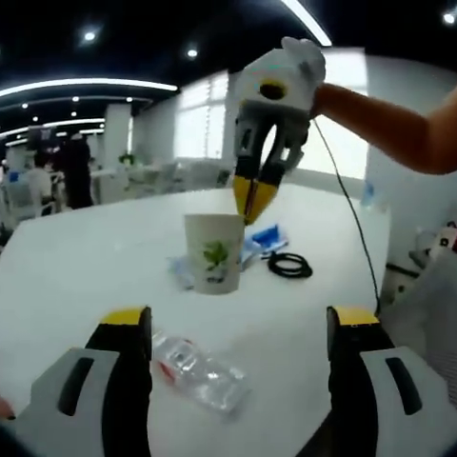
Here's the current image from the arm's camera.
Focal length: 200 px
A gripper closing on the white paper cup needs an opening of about 5.1 cm.
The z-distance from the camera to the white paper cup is 18.5 cm.
